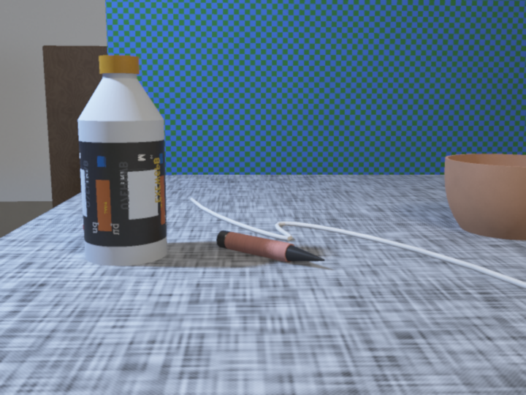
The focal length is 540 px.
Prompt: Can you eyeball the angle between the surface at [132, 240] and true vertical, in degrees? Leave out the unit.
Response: 0

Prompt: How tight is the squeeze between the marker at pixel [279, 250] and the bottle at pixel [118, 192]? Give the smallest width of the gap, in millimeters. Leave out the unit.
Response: 41

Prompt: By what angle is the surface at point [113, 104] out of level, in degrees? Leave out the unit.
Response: 58

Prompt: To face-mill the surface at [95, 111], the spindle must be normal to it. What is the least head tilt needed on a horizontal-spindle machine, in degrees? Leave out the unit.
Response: 32

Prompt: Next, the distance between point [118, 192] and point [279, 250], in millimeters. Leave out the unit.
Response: 130

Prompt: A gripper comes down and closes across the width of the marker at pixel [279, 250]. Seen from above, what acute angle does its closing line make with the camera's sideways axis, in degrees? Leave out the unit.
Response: 52

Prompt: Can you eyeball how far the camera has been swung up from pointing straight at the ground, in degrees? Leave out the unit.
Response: 80

